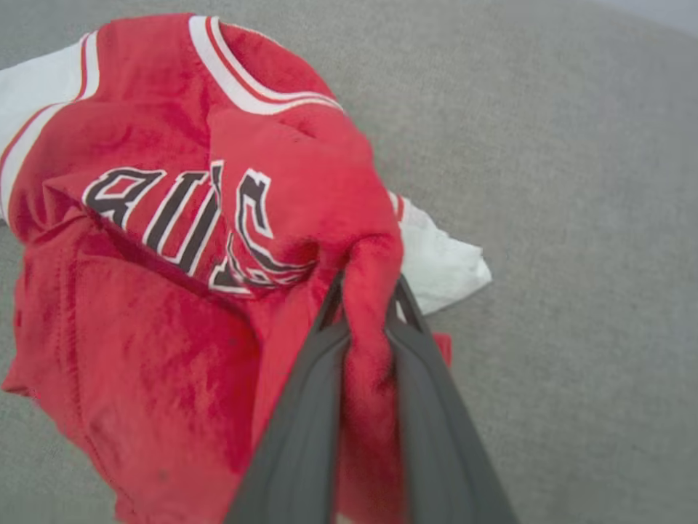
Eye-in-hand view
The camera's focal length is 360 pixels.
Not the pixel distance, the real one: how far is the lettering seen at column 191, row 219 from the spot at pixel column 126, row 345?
59 mm.
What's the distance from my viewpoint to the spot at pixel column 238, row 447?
138 mm.
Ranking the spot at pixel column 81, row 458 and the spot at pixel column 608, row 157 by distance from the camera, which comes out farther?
The spot at pixel column 608, row 157.
